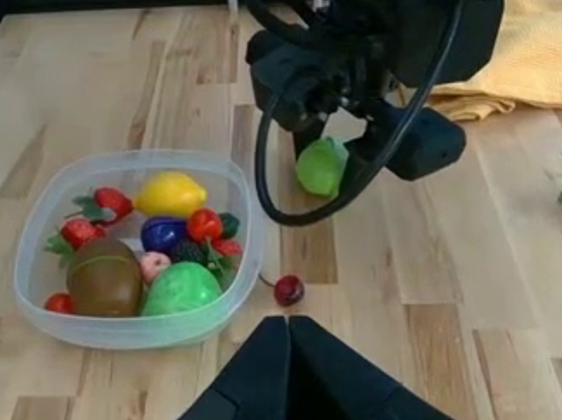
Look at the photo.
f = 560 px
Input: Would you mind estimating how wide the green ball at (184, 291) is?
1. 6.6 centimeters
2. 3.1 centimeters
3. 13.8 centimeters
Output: 2
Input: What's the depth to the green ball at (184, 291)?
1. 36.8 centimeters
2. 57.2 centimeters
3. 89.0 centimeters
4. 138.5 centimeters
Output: 1
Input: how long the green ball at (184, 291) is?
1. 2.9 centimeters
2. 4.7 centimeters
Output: 2
